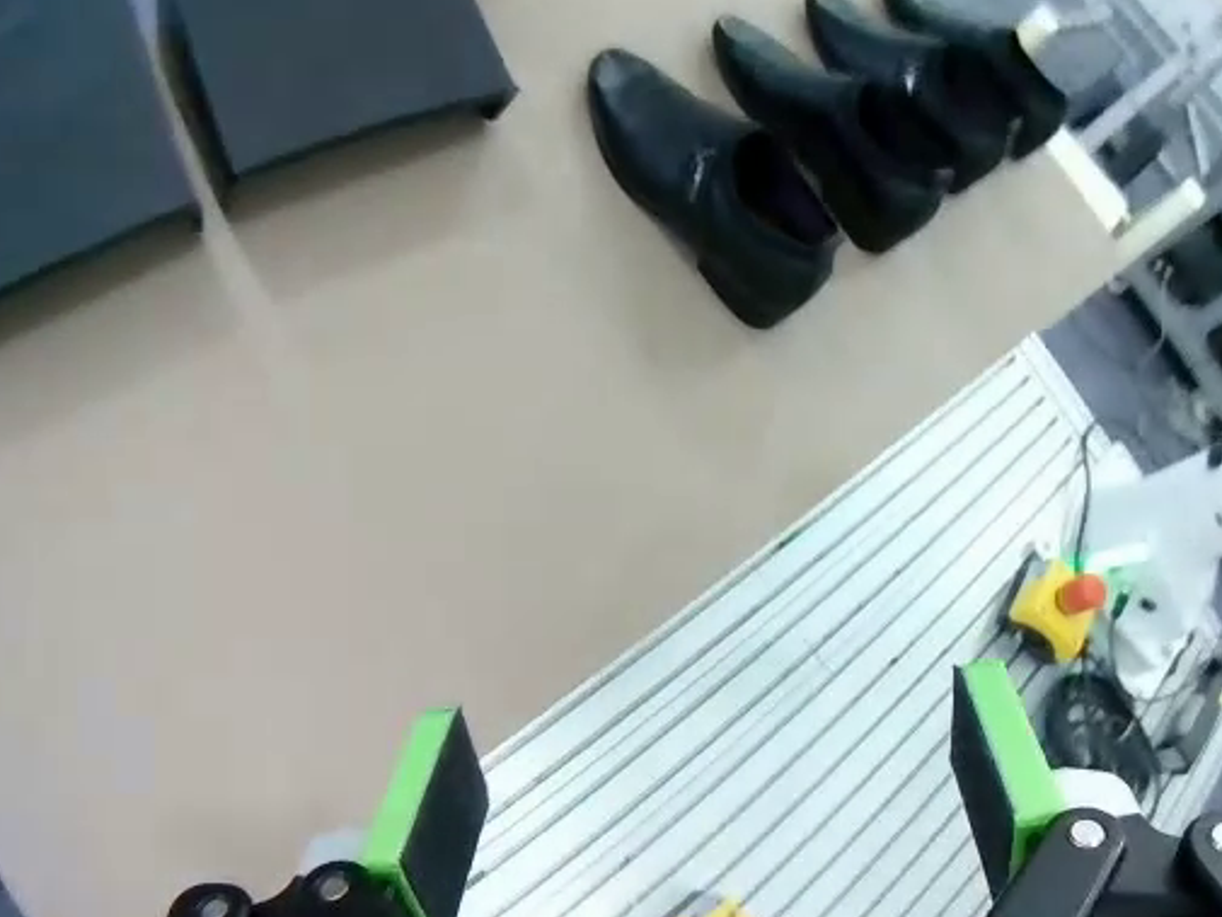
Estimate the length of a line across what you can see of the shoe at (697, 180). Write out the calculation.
True size ≈ 10.3 cm
Endpoints: (655, 219), (756, 128)
Size in pixels = √((756 - 655)² + (219 - 128)²) = 136 px
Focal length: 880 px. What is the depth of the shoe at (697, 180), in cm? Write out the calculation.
Distance from the camera = focal length × true size / size in pixels = 880 × 10.3 / 136 = 66.6 cm
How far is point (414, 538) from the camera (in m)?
0.507
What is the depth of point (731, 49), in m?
0.743
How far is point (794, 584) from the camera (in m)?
0.770
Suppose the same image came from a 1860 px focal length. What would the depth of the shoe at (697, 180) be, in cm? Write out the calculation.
Distance from the camera = focal length × true size / size in pixels = 1860 × 10.3 / 136 = 140.9 cm
